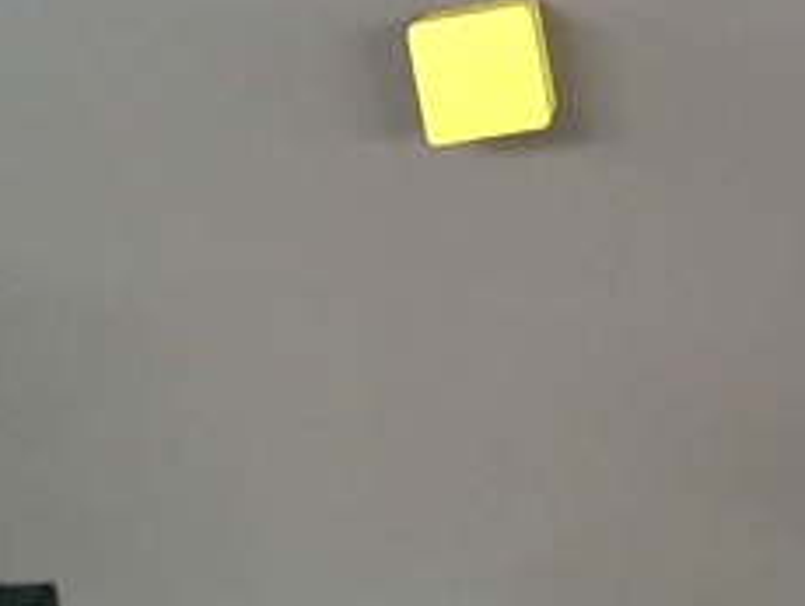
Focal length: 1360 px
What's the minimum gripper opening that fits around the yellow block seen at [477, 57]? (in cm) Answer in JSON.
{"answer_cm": 5.1}
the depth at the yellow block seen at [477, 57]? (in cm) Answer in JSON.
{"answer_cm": 52.9}
